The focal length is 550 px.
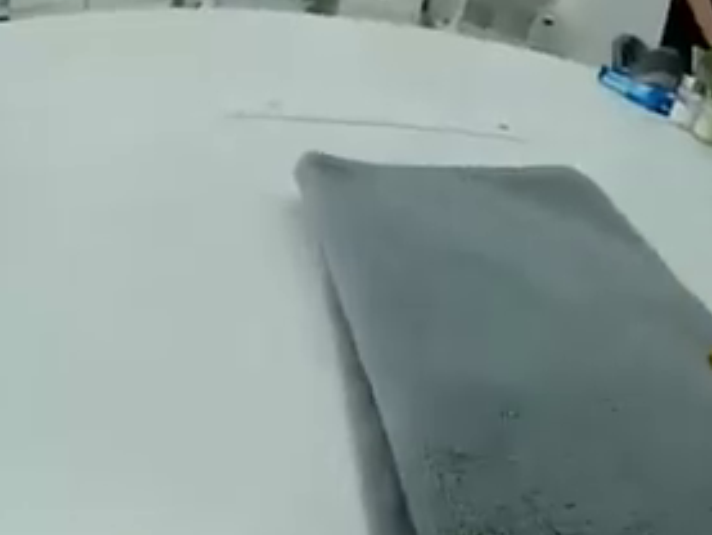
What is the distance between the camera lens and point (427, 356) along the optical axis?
173mm

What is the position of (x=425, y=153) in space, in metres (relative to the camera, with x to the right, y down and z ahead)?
(0.049, -0.081, 0.379)

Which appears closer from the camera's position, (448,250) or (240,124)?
(448,250)

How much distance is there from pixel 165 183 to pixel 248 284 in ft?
0.336

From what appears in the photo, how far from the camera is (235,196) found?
0.281m

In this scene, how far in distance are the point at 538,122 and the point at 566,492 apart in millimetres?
472

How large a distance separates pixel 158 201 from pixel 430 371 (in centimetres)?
17.4

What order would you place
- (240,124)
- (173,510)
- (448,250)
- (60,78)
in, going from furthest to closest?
(60,78), (240,124), (448,250), (173,510)

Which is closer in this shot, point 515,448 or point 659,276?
point 515,448

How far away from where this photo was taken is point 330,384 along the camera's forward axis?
0.182m

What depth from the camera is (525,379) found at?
0.165m

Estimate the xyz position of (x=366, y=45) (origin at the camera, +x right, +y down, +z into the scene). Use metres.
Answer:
(0.015, -0.306, 0.707)

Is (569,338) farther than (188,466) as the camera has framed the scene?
Yes

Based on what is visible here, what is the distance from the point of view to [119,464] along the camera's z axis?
14.0 centimetres

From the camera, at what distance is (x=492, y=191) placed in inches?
11.10

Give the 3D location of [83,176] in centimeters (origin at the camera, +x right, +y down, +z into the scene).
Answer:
(-15.4, -5.5, 28.1)

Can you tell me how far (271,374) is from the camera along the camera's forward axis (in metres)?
0.181

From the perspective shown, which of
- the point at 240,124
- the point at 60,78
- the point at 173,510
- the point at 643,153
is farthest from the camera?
the point at 643,153

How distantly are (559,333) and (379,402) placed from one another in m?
0.076

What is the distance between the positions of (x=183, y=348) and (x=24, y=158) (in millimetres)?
211

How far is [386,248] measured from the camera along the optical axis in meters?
0.223

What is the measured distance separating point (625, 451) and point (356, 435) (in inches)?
3.35

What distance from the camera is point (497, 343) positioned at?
18.0 cm
